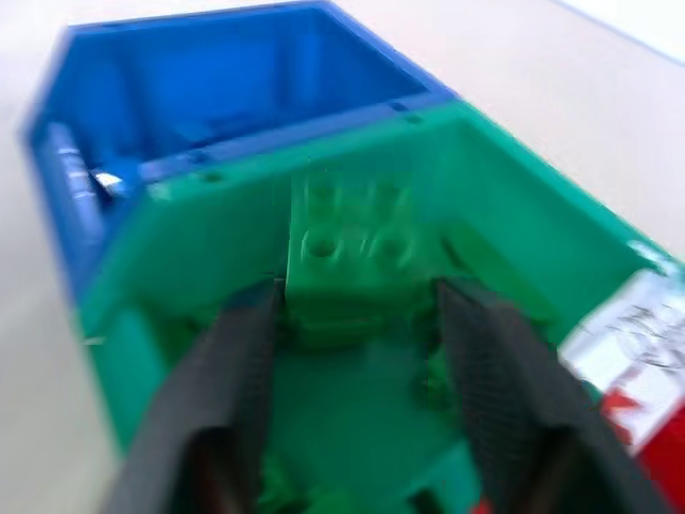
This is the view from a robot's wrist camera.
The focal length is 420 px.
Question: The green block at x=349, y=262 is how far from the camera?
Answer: 95 millimetres

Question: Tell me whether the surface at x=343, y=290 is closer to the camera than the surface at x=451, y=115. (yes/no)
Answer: yes

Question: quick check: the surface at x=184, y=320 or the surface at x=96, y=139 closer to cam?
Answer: the surface at x=184, y=320

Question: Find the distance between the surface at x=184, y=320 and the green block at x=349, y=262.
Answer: 83 millimetres

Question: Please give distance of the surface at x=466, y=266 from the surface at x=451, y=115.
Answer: 67 millimetres

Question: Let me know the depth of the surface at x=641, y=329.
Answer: 131 millimetres

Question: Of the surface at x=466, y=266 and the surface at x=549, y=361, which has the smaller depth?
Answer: the surface at x=549, y=361

